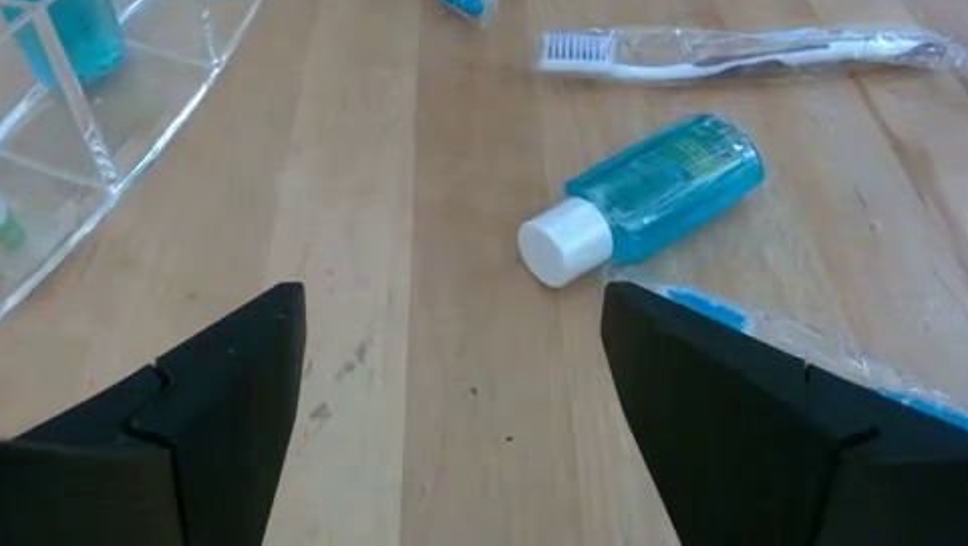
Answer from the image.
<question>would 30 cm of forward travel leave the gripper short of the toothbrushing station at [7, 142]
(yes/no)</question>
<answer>No</answer>
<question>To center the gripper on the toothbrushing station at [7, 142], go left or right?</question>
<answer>left</answer>
